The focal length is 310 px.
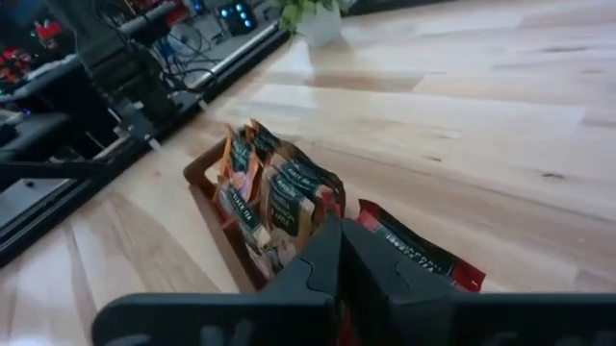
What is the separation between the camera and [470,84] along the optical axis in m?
0.30

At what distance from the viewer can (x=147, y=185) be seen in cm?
43.2

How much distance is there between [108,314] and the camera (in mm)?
36

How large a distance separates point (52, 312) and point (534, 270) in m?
0.42

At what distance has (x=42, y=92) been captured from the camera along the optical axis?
0.73m

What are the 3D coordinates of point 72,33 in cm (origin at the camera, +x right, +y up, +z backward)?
(-33.3, 20.0, -43.5)

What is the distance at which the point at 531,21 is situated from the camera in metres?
0.33

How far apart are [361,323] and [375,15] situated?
1.850 feet

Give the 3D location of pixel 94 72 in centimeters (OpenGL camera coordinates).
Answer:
(-31.4, 15.0, -45.3)

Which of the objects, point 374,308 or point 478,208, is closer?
point 374,308

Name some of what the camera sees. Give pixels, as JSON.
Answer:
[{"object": "red sachet", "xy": [414, 259]}]

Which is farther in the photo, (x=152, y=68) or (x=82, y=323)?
(x=152, y=68)

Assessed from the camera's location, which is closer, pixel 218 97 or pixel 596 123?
pixel 596 123

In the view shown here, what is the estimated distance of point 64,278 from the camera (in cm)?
35.2

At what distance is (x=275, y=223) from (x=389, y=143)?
14.4 centimetres

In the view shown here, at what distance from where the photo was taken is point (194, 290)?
255mm

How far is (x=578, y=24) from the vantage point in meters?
0.29

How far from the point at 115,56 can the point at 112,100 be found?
0.07 m
